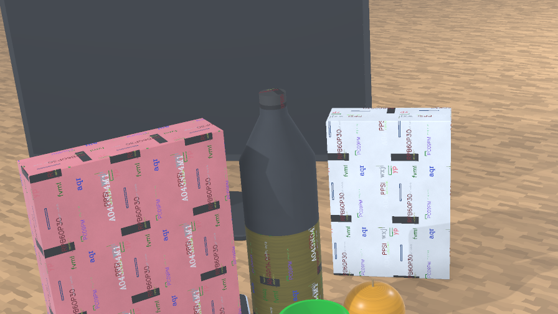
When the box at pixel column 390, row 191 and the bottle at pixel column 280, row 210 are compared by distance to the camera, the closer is the bottle.
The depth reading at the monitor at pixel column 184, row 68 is 123.2 centimeters.
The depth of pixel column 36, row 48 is 126.6 centimeters.
